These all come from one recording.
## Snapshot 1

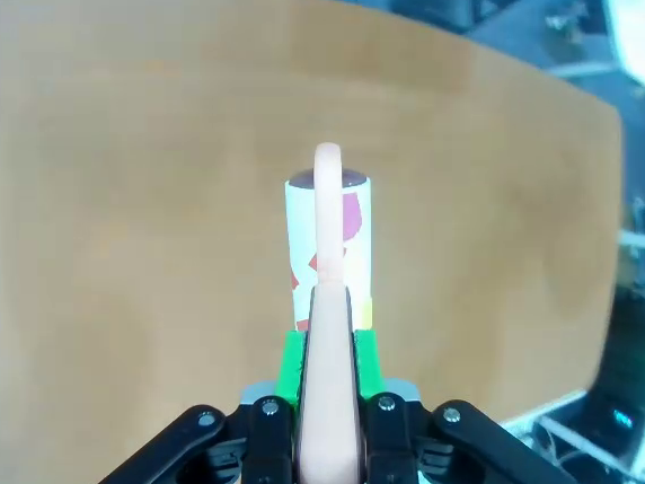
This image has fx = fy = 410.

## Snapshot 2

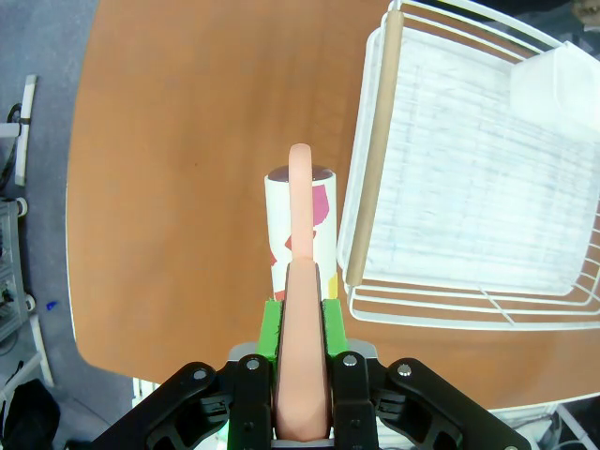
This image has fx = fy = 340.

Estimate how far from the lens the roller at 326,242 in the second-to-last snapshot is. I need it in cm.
about 15.1 cm
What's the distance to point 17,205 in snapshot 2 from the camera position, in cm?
about 113.9 cm
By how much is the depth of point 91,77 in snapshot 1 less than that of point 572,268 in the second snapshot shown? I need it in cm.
10.5 cm
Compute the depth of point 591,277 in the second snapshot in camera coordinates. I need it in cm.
about 43.8 cm
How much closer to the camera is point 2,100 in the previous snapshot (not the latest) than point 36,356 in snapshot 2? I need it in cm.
102.4 cm
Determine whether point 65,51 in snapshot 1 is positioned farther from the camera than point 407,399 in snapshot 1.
yes
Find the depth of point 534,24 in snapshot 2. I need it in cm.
about 35.2 cm
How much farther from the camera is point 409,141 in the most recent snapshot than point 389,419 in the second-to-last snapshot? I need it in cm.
29.0 cm
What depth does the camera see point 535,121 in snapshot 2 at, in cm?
about 36.8 cm
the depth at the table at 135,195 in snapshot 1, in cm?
about 36.7 cm
